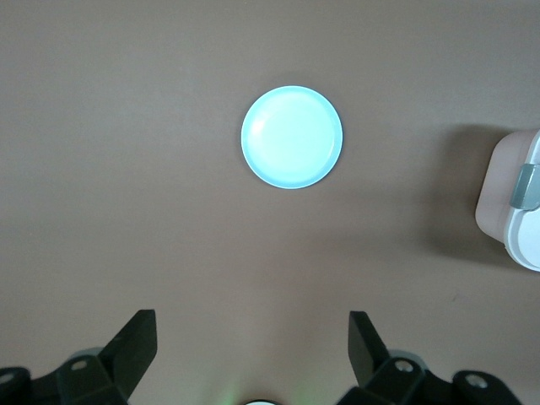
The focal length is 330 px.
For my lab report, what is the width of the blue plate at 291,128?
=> Best guess: 18.6 cm.
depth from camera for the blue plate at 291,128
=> Roughly 60.7 cm.
